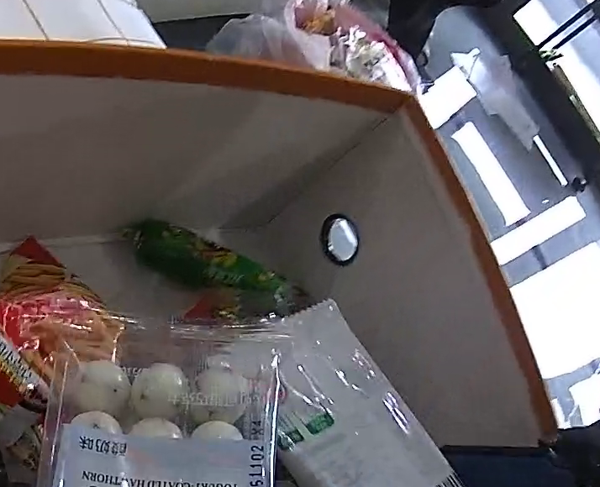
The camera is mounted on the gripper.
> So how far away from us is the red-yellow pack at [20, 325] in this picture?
16.2 cm
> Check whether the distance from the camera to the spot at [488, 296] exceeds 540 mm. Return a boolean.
false
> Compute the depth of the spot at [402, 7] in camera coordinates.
117.2 cm
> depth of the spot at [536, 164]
182.8 cm
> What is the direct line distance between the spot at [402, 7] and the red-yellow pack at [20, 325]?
115.9 cm
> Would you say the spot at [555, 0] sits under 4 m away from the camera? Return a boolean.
true
